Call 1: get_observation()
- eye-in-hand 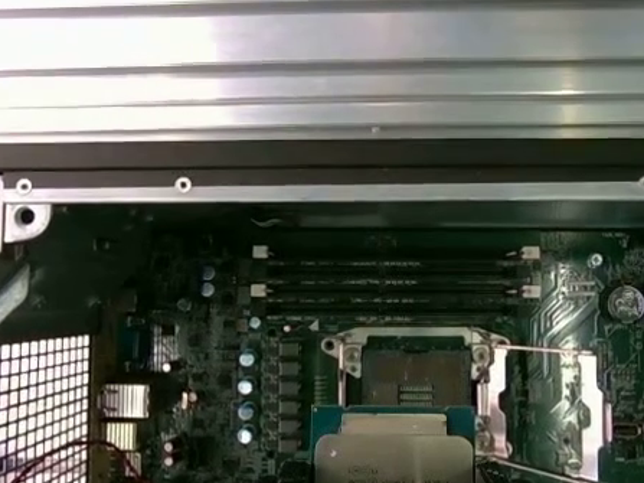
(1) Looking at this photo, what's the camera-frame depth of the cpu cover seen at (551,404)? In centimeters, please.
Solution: Approximately 30.0 centimeters.
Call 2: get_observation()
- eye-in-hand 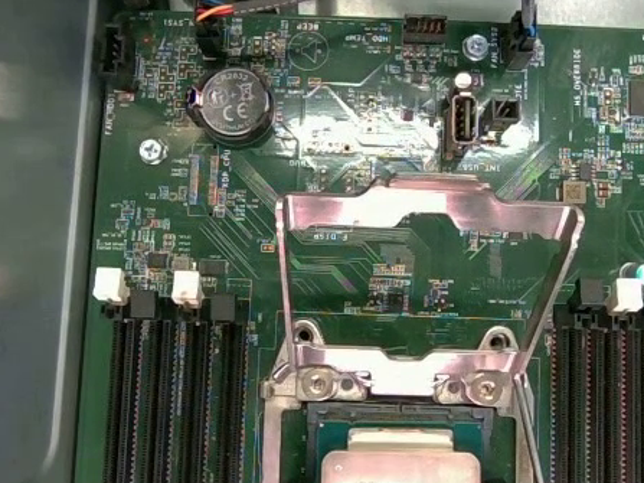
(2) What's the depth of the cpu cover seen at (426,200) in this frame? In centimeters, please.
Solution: Approximately 11.1 centimeters.
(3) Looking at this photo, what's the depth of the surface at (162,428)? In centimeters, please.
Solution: Approximately 15.9 centimeters.
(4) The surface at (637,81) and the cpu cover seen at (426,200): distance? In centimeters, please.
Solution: Approximately 10.1 centimeters.
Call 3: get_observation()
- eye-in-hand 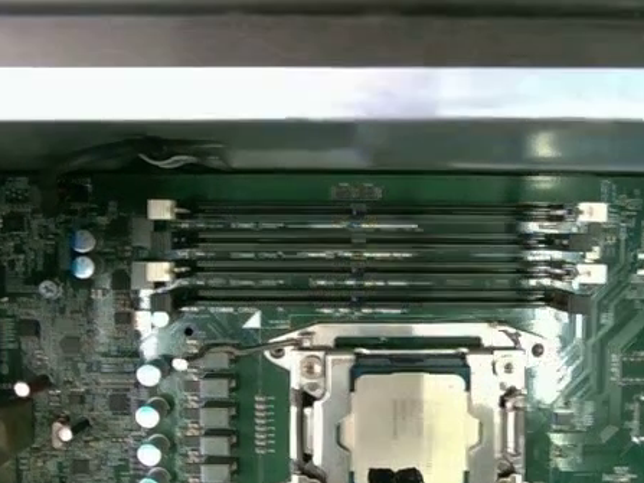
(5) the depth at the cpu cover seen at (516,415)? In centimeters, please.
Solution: Approximately 19.7 centimeters.
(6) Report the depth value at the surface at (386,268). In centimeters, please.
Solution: Approximately 20.2 centimeters.
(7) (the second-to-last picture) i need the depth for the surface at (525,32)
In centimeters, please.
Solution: Approximately 15.5 centimeters.
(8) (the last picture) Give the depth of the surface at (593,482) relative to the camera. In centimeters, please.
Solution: Approximately 20.2 centimeters.
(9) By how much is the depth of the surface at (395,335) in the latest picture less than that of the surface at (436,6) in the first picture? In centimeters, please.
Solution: 14.8 centimeters.
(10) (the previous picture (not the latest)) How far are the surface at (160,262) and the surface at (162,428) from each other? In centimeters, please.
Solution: Approximately 4.7 centimeters.
